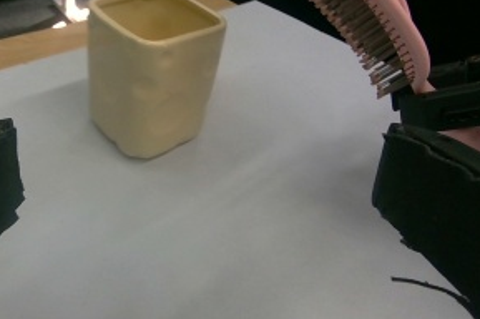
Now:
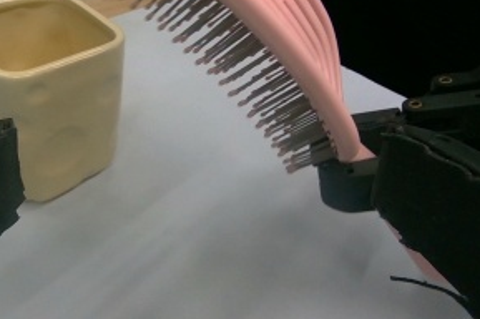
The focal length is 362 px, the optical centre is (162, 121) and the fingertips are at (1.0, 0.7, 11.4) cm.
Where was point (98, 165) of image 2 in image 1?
[191, 133]
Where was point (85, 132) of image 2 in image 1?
[188, 99]
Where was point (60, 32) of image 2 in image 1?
[163, 22]
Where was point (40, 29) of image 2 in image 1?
[148, 18]
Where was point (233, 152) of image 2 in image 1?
[310, 122]
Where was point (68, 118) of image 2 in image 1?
[180, 85]
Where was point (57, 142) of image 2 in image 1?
[169, 104]
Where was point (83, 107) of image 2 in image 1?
[192, 76]
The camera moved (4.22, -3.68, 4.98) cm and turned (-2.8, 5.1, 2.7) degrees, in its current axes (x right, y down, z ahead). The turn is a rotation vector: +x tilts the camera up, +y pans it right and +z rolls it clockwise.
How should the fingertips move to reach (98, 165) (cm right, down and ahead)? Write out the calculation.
Match in image 1: (191, 133)
Lens distortion: small
Without the rotation = (191, 133) rotated by (2.8, -5.1, -2.7) degrees = (159, 115)
Parallax in x = 159 - 98 = 61 px
Pixels from centre = 159 - 162 = -3 px
Depth = (focal length * move right - pixels from centre * move ahead) / parallax = (362 * 4.22 - (-3) * 4.98) / 61 = (1527.64 - (-14.94)) / 61 = 1542.58 / 61 = 25.3 cm
Right of the camera = (x - centre x) * depth / focal length = (98 - 162) * 25.3 / 362 = -4.5 cm
Down from the camera = (y - centre y) * depth / focal length = (165 - 121) * 25.3 / 362 = 3.1 cm
Offset = (right, down, depth) - fingertips = (-4.5, 3.1, 25.3) - (1.0, 0.7, 11.4) = (-5.5, 2.4, 13.9) cm
Is that point where the fingertips would close? no
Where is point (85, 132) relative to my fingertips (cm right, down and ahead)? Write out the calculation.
Match in image 1: (188, 99)
Lens distortion: small
Without the rotation = (188, 99) rotated by (2.8, -5.1, -2.7) degrees = (154, 81)
Parallax in x = 154 - 85 = 69 px
Pixels from centre = 154 - 162 = -8 px
Depth = (focal length * move right - pixels from centre * move ahead) / parallax = (362 * 4.22 - (-8) * 4.98) / 69 = (1527.64 - (-39.84)) / 69 = 1567.48 / 69 = 22.7 cm
Right of the camera = (x - centre x) * depth / focal length = (85 - 162) * 22.7 / 362 = -4.8 cm
Down from the camera = (y - centre y) * depth / focal length = (132 - 121) * 22.7 / 362 = 0.7 cm
Offset = (right, down, depth) - fingertips = (-4.8, 0.7, 22.7) - (1.0, 0.7, 11.4) = (-5.8, 0.0, 11.3) cm
Is that point where the fingertips would close? no
